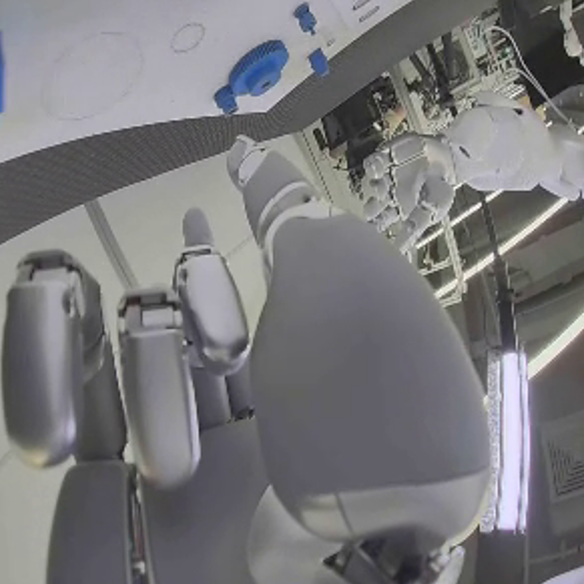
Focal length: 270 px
What margin of depth does the gear at pixel <259, 75> have over the point at <165, 29>, in cm? 9.9 centimeters
Compared to the point at <101, 151>, how much farther from the lens is the point at <271, 111>, in cm? 23.0 centimeters
i need the depth for the point at <279, 31>
Answer in cm. 19.3 centimeters
What's the depth of the point at <235, 223> in this frame, in cm? 140.2 centimeters
